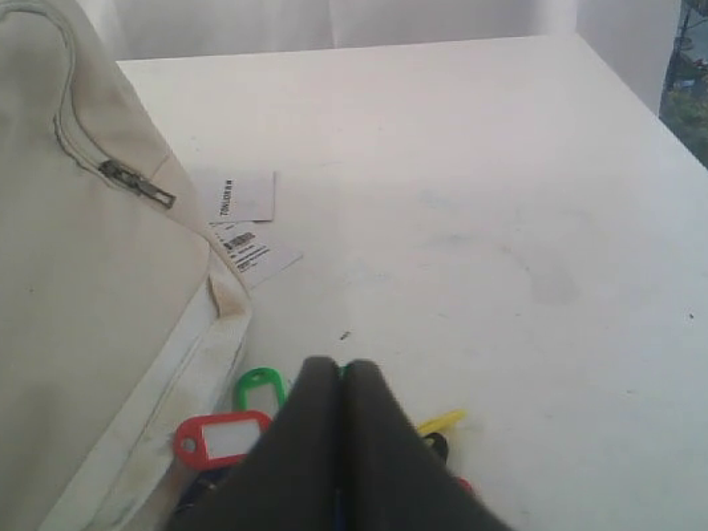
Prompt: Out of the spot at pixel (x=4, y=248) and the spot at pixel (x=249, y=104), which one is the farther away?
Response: The spot at pixel (x=249, y=104)

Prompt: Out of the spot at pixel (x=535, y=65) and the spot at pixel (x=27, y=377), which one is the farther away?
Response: The spot at pixel (x=535, y=65)

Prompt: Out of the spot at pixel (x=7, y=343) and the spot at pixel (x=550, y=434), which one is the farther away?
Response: The spot at pixel (x=550, y=434)

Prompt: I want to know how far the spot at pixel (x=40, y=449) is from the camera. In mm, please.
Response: 242 millimetres

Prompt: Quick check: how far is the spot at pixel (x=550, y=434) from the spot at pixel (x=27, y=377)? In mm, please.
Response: 222 millimetres

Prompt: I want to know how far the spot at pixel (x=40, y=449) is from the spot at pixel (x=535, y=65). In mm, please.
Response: 558 millimetres

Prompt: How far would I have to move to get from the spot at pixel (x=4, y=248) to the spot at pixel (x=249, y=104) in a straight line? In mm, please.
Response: 377 millimetres

